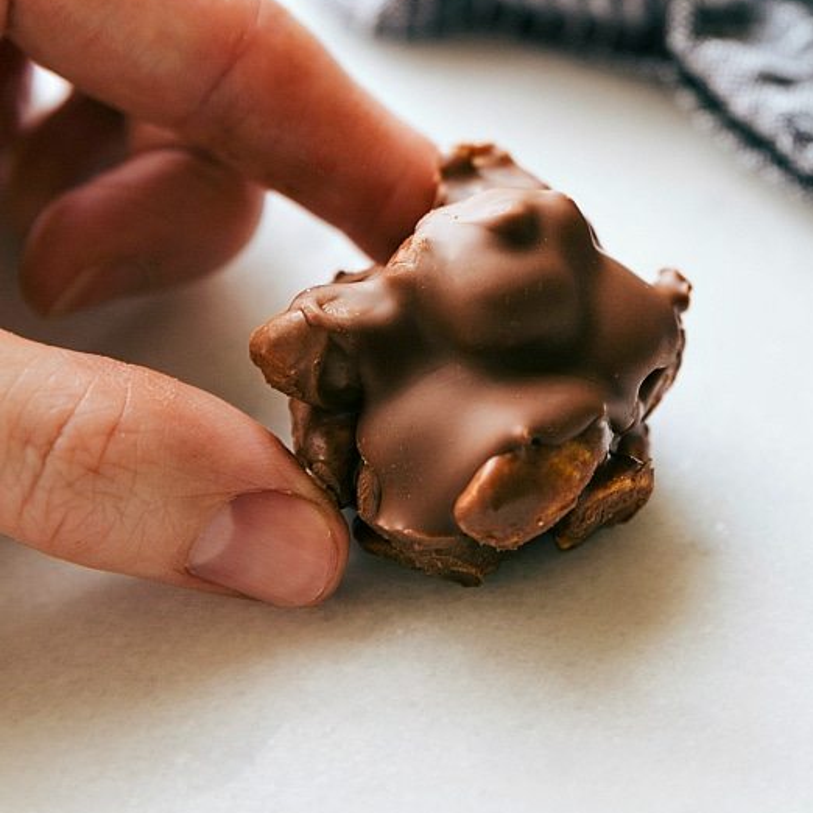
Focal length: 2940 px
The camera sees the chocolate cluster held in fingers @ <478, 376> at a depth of 26.5cm.
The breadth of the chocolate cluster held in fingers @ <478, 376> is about 3.3cm.
